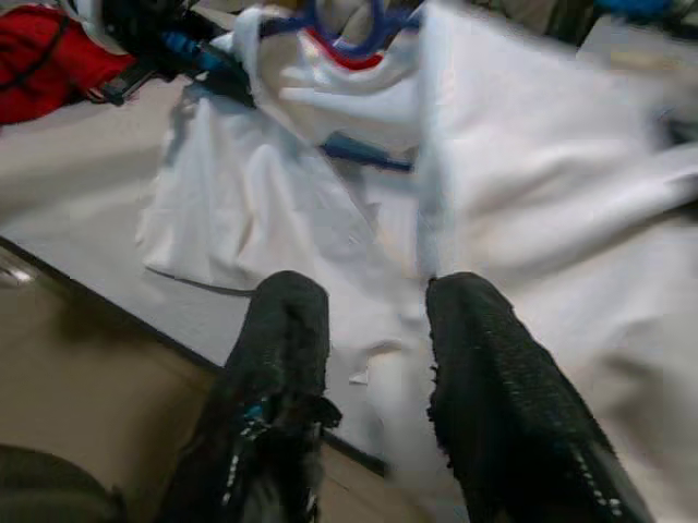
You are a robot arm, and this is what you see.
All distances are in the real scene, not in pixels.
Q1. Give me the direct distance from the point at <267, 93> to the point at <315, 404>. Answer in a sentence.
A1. Measured point to point, the point at <267, 93> and the point at <315, 404> are 24.9 centimetres apart.

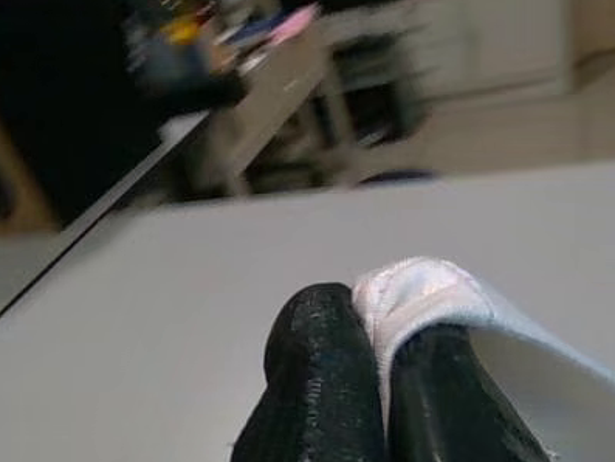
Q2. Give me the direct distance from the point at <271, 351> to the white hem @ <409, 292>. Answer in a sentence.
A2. Measured point to point, the point at <271, 351> and the white hem @ <409, 292> are 2.2 centimetres apart.

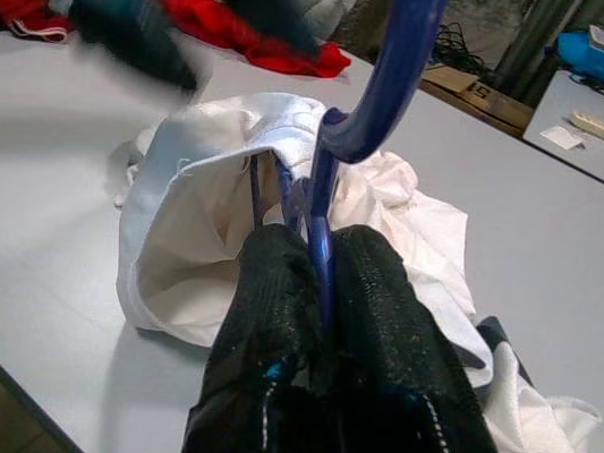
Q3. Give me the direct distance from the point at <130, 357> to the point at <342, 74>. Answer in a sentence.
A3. Measured point to point, the point at <130, 357> and the point at <342, 74> are 61.6 centimetres apart.

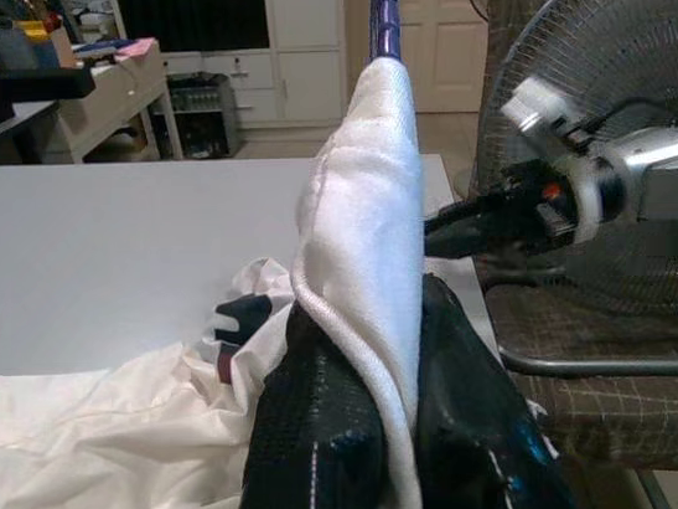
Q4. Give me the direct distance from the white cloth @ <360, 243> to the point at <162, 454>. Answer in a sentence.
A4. Measured point to point, the white cloth @ <360, 243> and the point at <162, 454> are 25.6 centimetres apart.

